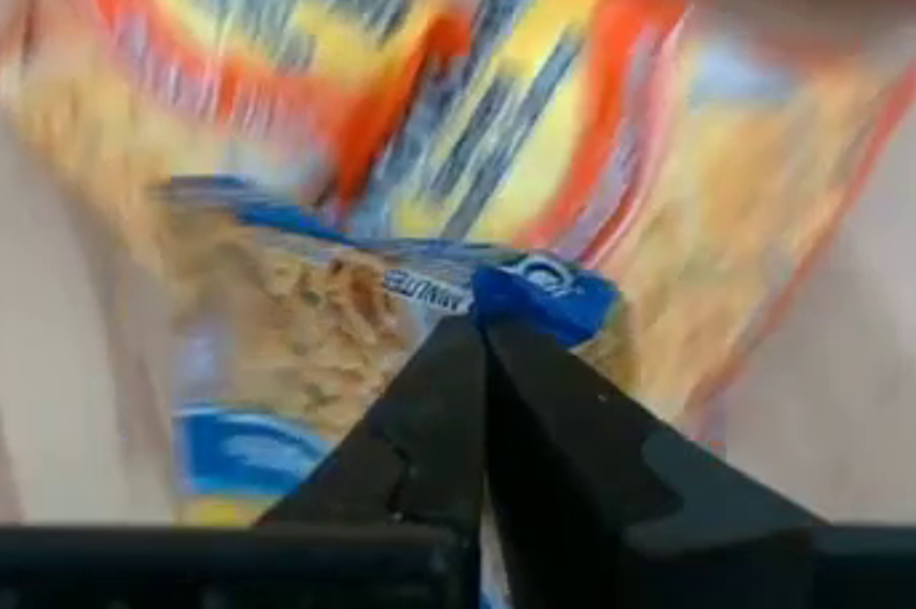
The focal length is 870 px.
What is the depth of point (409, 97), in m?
0.227
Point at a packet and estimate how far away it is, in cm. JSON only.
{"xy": [642, 145], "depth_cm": 20.4}
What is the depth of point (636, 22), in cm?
21.5
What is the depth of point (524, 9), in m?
0.224
